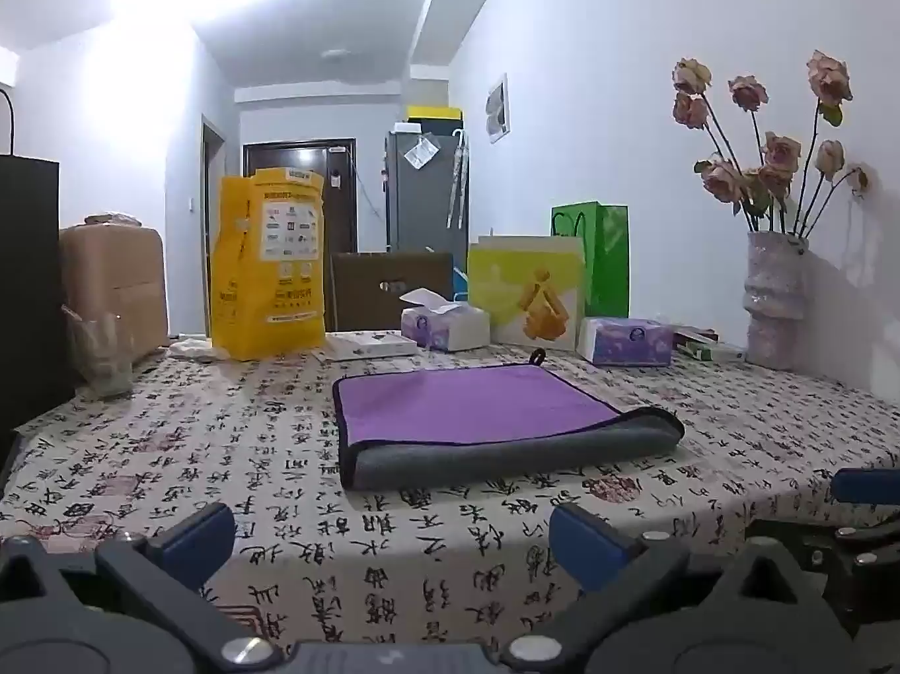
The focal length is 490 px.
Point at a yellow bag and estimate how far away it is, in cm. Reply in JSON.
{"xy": [269, 310], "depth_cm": 75.1}
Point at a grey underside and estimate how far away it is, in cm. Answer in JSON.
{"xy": [394, 465], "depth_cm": 33.6}
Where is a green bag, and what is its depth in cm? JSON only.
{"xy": [599, 224], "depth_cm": 80.4}
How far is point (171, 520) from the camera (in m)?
0.291
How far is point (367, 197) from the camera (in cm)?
472.9
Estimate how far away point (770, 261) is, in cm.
62.9
